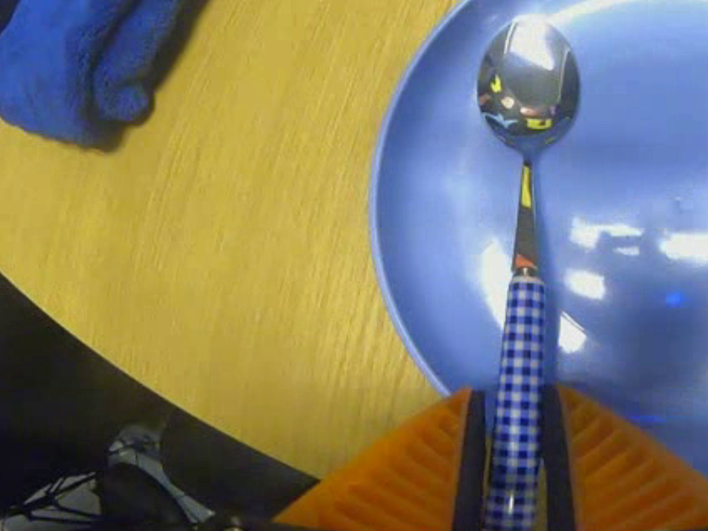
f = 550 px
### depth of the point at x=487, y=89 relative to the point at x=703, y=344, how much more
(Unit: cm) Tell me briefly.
Approximately 2.2 cm.

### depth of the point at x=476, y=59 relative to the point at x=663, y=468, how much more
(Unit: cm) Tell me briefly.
Approximately 8.0 cm.

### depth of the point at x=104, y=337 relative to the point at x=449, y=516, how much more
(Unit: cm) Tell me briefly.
Approximately 20.3 cm.

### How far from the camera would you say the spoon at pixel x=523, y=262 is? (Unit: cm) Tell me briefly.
The depth is 15.6 cm.

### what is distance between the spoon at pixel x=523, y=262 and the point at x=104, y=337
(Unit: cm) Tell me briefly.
~24.5 cm

